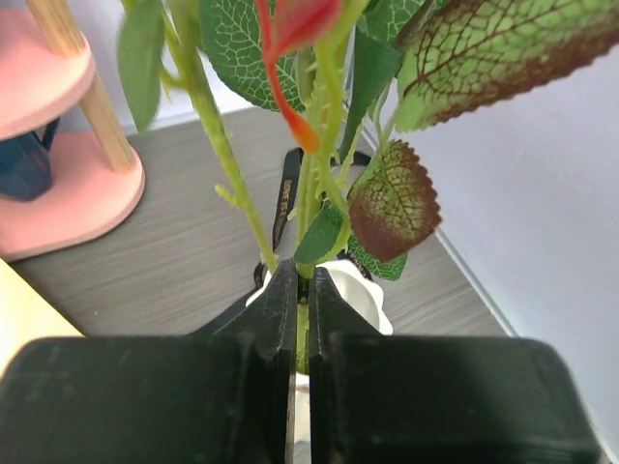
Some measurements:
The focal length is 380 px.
What depth would a depth sensor at the camera report for the surface at (146, 331)?
around 40.7cm
Which has the larger distance to the camera, the surface at (462, 287) or the surface at (306, 280)?
the surface at (462, 287)
Estimate depth: the surface at (458, 135).
around 47.8cm
Roughly how far is the surface at (306, 280) from the surface at (379, 310) in the actual scene?
around 7.2cm
